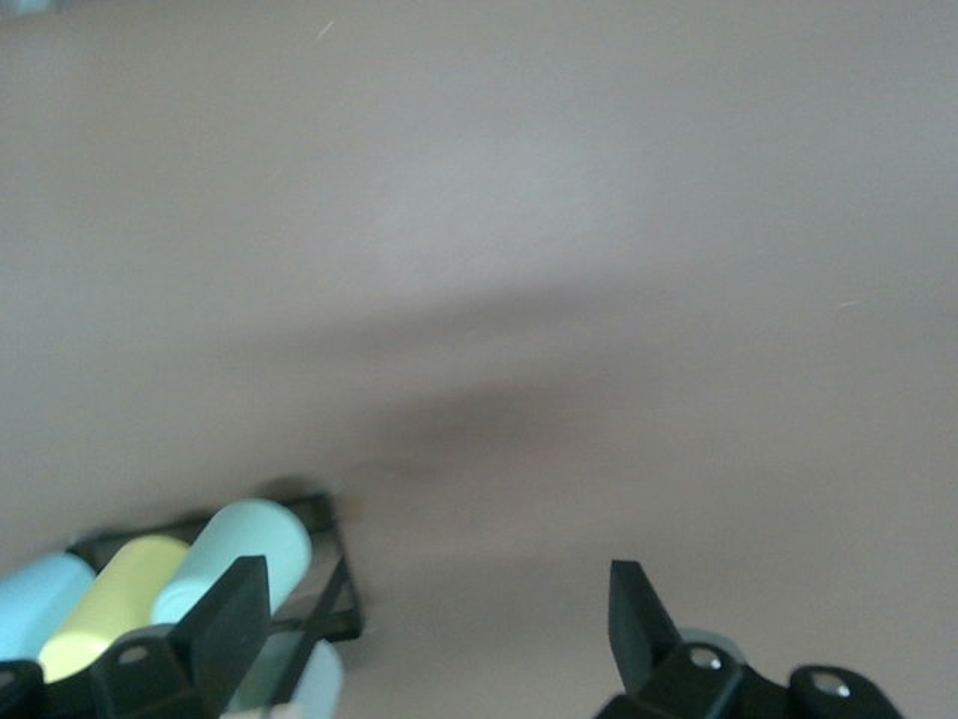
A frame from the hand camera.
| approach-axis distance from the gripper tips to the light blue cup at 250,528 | 20.1 centimetres |
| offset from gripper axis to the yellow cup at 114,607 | 20.6 centimetres left and 10.6 centimetres down |
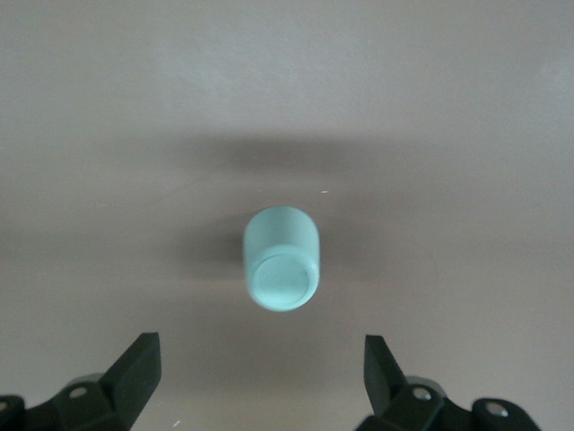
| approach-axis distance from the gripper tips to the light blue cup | 12.4 centimetres |
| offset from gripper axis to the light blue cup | 0.6 centimetres right and 3.0 centimetres up |
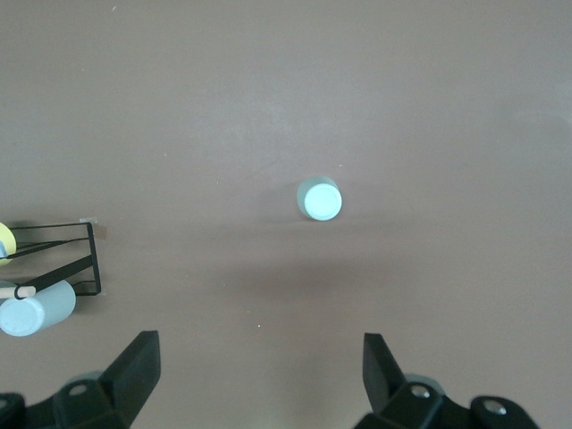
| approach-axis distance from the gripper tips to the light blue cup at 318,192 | 35.7 centimetres |
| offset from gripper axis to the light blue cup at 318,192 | 5.9 centimetres right and 5.3 centimetres up |
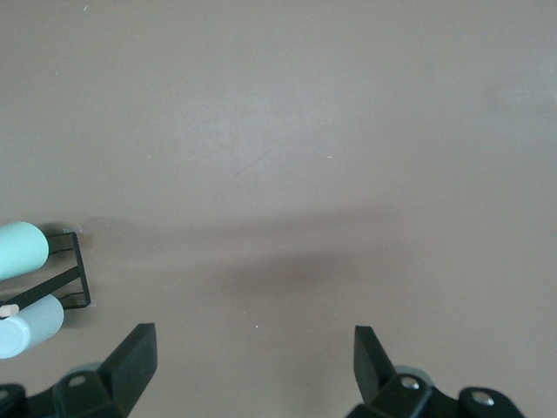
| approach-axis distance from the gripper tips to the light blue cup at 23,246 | 29.1 centimetres |
